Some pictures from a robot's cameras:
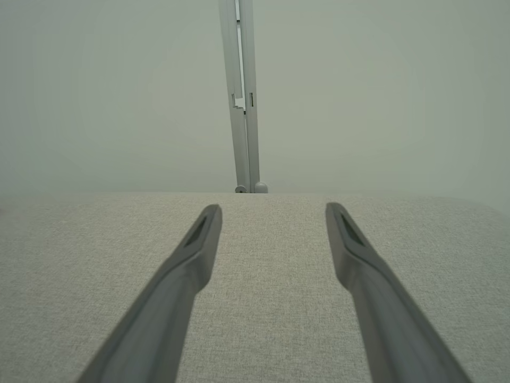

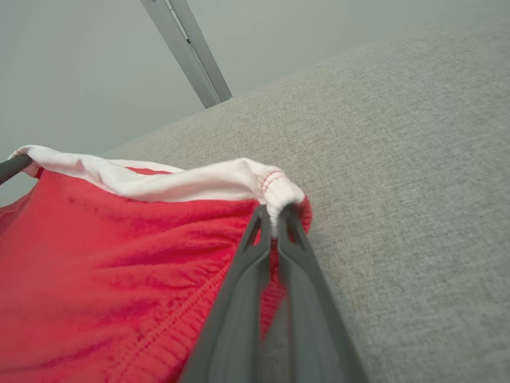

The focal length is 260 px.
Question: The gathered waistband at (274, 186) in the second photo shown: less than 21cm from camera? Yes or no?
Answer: yes

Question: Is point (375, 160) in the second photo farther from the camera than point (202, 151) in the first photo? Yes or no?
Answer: no

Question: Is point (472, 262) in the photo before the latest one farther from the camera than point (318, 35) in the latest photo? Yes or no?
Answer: no

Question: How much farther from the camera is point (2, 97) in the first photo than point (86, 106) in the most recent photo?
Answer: 17.1cm

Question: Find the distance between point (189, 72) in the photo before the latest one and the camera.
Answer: 67.8cm

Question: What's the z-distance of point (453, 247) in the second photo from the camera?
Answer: 9.9cm

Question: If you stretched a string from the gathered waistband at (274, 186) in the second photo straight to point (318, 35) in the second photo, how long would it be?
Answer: 53.9cm

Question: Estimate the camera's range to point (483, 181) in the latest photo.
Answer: 11.1cm

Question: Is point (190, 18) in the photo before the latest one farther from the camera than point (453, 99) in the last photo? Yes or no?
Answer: yes

